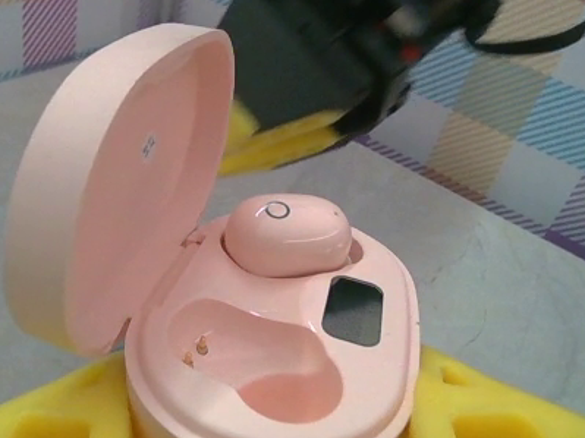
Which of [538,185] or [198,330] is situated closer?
[198,330]

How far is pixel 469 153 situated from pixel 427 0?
22.66 inches

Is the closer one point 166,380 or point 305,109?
point 166,380

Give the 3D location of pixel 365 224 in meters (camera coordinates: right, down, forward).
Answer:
(0.079, 0.006, 0.628)

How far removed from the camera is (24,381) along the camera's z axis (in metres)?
0.382

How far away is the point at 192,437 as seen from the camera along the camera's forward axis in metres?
0.066

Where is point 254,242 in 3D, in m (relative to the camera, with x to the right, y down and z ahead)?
(-0.006, 0.004, 0.091)

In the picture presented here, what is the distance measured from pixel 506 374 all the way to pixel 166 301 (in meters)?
0.485

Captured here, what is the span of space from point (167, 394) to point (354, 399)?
0.022 meters

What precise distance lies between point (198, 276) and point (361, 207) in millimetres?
571

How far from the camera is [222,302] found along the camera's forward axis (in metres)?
0.085

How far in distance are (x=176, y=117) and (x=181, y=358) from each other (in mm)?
37

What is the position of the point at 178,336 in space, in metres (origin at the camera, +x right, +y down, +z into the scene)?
(-0.016, 0.016, 0.079)

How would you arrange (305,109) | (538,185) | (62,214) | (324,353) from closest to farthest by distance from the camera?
(62,214)
(324,353)
(305,109)
(538,185)

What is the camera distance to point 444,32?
0.234 metres

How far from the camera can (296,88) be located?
20.7 centimetres

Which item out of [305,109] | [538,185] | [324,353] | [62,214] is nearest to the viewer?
[62,214]

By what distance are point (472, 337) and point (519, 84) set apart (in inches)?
13.15

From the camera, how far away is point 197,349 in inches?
3.12

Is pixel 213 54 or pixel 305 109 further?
pixel 305 109

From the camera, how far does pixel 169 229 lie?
0.313ft

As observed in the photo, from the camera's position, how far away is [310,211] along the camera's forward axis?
94mm

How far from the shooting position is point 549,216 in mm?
744
